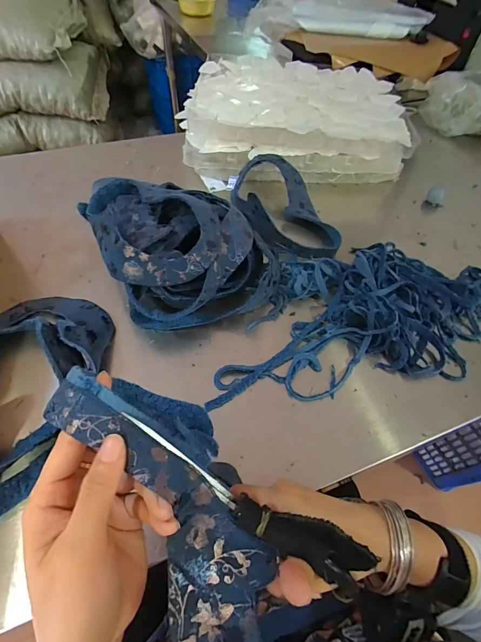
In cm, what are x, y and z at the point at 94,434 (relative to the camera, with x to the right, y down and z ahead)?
(-8.6, 6.8, 18.7)

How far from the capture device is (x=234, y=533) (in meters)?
0.204

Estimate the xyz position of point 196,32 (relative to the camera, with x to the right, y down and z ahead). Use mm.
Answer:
(-214, -1398, 1534)

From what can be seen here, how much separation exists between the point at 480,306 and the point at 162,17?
8.333 feet

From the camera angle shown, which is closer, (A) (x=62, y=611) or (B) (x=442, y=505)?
(A) (x=62, y=611)

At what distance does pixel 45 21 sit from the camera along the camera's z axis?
170.6cm

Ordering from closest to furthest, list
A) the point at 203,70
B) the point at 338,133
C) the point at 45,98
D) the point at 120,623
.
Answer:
1. the point at 120,623
2. the point at 338,133
3. the point at 203,70
4. the point at 45,98

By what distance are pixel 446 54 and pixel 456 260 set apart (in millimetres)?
808

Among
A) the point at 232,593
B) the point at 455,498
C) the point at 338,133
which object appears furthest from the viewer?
the point at 455,498

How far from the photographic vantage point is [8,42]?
1666 mm

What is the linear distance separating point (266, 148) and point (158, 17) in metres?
2.139

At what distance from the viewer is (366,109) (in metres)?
0.700

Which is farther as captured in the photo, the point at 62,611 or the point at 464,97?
the point at 464,97

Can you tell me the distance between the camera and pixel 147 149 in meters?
0.722

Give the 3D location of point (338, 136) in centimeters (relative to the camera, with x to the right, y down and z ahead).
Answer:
(19.3, -36.2, 62.0)

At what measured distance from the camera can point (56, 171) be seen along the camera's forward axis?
67.0 cm

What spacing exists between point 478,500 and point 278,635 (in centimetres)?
105.6

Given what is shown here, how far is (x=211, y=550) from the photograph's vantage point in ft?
0.665

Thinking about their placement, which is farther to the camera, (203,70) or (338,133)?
(203,70)

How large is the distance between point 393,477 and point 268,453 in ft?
3.453

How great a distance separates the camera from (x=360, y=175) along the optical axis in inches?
27.25

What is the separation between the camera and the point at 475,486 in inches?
40.86

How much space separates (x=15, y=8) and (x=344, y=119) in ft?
6.866
